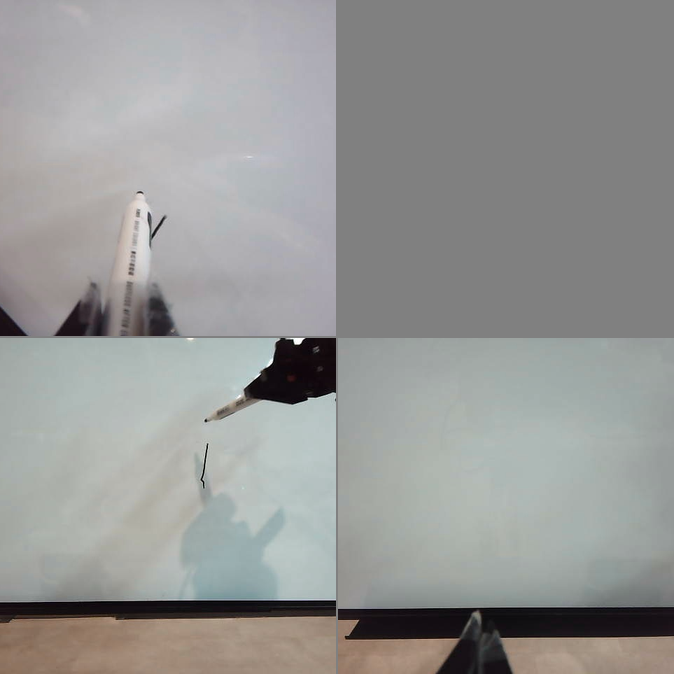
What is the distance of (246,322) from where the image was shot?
351mm

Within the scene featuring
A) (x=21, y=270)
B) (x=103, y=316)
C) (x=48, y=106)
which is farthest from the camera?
(x=48, y=106)

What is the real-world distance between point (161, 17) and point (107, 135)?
177 mm

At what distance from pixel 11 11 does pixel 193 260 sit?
445 mm

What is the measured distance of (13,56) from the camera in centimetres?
46.4

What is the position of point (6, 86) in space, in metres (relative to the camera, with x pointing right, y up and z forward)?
(-0.244, 0.123, 0.472)

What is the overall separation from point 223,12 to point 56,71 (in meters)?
0.240

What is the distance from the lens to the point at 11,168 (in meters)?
0.461

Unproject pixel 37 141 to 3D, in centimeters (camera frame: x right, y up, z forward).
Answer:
(-19.0, 3.9, 45.7)

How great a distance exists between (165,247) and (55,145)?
0.212 m

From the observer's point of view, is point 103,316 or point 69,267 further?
point 69,267

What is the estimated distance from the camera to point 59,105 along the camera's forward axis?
1.449 ft

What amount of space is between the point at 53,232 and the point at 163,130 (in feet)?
0.633

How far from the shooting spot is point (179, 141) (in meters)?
0.404

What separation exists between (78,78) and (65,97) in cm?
3.2

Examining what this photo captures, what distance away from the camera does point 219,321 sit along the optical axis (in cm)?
34.7

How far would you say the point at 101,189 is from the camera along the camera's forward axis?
42.2cm

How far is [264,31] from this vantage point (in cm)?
40.8

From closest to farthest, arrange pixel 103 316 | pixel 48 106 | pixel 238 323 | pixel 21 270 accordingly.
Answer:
pixel 103 316 < pixel 238 323 < pixel 21 270 < pixel 48 106

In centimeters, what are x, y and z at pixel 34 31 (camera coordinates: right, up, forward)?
(-19.5, 20.0, 45.7)

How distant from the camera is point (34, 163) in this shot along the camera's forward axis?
1.493 feet

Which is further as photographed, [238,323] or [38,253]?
[38,253]
